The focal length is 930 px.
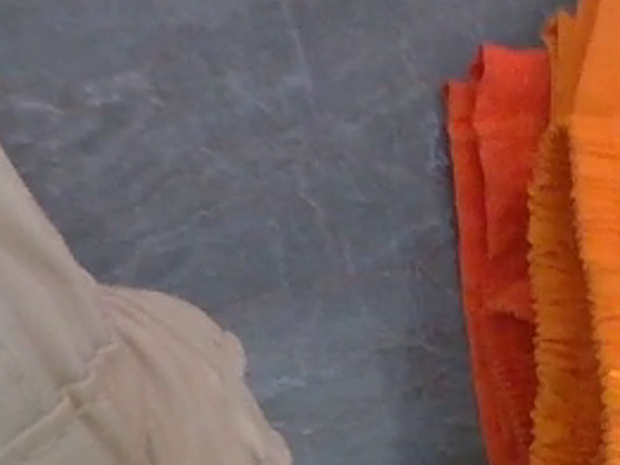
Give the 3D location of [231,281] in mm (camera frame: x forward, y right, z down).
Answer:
(330, -28, 17)

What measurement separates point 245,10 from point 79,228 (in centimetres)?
11.3

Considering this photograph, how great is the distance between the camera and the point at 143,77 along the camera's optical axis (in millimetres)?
347

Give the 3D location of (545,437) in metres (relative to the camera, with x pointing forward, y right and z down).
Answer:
(0.292, 0.068, 0.061)

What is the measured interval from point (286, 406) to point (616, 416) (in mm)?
107

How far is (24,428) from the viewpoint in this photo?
68 millimetres

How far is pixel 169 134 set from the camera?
342 mm

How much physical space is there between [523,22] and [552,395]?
0.562ft

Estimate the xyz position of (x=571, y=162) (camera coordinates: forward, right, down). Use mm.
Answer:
(300, 79, -22)

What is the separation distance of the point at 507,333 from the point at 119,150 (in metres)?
0.151

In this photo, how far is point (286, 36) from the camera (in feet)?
1.208

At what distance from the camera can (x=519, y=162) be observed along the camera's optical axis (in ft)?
1.158

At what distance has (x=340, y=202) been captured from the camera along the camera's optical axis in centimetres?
35.1

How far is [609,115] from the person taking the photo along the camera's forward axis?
32.9 cm

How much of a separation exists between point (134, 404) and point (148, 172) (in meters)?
0.266

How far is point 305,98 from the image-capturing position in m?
0.361

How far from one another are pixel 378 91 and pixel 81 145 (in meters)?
0.118

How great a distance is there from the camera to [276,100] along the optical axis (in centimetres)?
35.8
